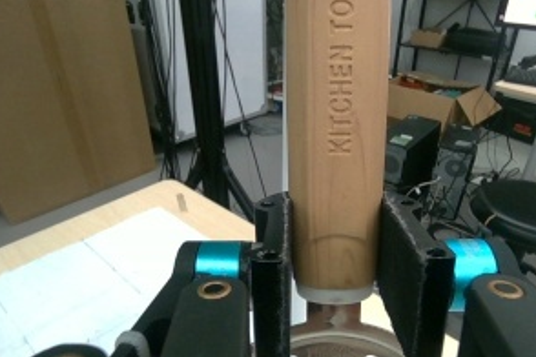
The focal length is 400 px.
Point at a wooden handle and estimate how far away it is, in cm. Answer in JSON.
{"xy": [338, 22], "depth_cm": 8.6}
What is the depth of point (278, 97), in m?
2.850
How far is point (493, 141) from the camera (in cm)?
251.9
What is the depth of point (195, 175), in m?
1.503
